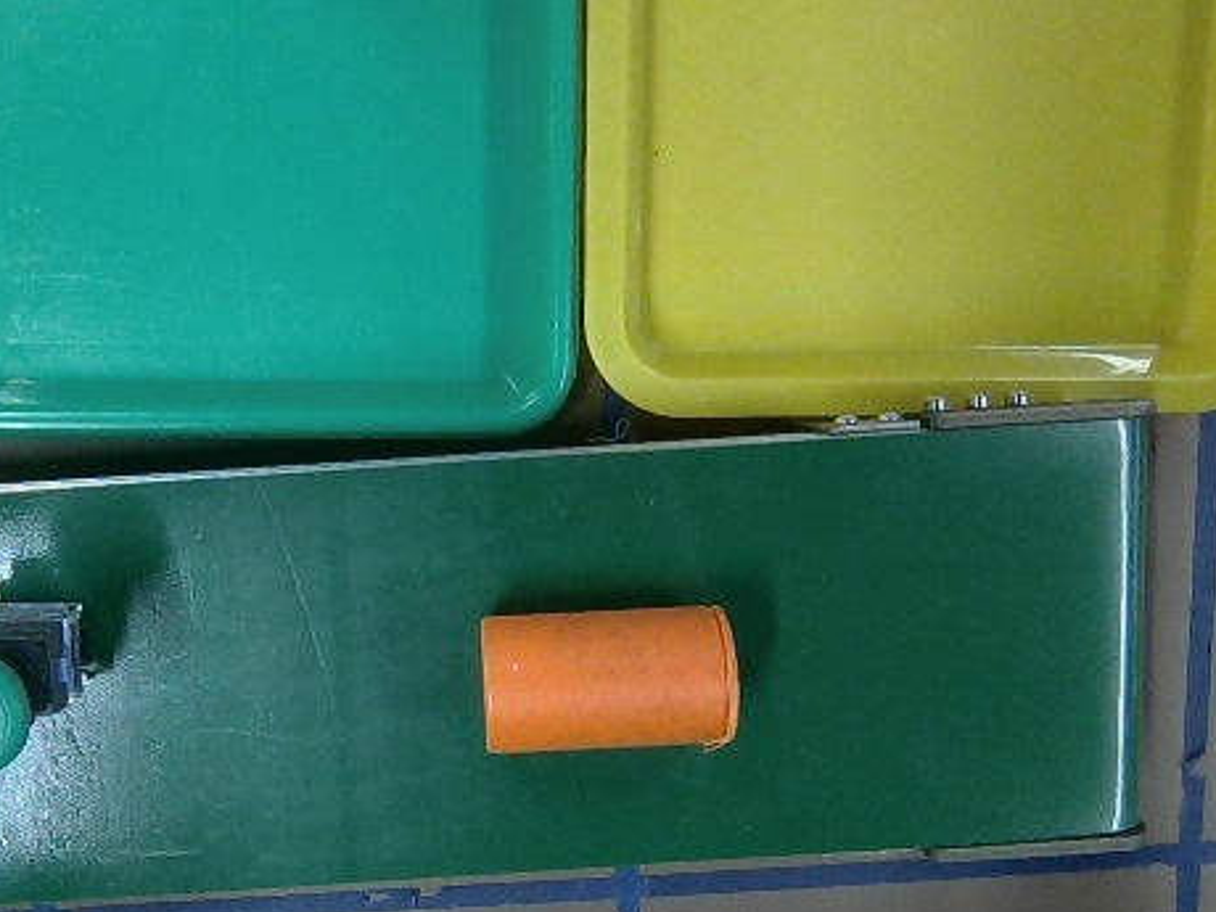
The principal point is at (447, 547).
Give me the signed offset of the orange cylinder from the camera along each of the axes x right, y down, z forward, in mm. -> (59, 42, 399)
